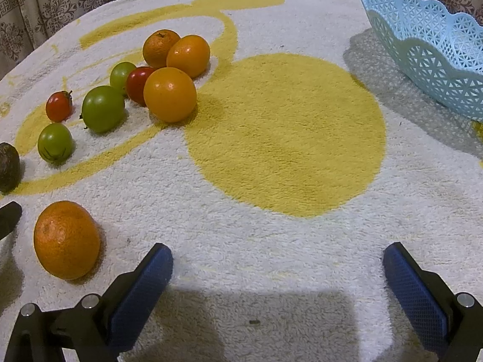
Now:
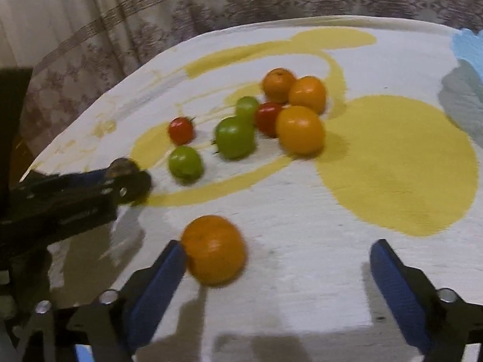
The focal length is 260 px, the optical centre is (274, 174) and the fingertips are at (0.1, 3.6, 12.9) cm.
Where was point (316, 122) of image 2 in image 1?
[188, 84]
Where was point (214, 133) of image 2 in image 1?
[82, 105]
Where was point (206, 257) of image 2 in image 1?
[55, 251]
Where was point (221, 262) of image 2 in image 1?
[70, 256]
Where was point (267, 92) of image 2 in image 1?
[147, 56]
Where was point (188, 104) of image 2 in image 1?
[74, 77]
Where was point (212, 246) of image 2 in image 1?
[59, 238]
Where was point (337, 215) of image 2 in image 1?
[202, 192]
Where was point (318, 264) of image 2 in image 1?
[177, 253]
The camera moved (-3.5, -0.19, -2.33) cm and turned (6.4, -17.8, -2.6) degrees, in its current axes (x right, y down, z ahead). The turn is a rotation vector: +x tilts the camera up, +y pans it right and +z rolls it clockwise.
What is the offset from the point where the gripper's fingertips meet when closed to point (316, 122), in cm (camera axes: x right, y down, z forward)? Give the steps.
Same point in image 1: (188, 84)
Lens distortion: too large to triangulate
Depth by eye ≈ 18.7 cm
Right of the camera ≈ 3.1 cm
Down from the camera ≈ -3.9 cm
From the fingertips = (right, down, depth) - fingertips = (3.1, -3.9, 18.7) - (0.1, 3.6, 12.9) = (3.0, -7.5, 5.8) cm
Between the fingers? no
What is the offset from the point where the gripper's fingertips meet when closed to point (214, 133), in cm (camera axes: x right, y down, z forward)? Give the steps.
Same point in image 1: (82, 105)
Lens distortion: too large to triangulate
Depth by eye ≈ 20.7 cm
Right of the camera ≈ -4.9 cm
Down from the camera ≈ -3.4 cm
From the fingertips = (right, down, depth) - fingertips = (-4.9, -3.4, 20.7) - (0.1, 3.6, 12.9) = (-5.0, -7.0, 7.8) cm
Between the fingers? no
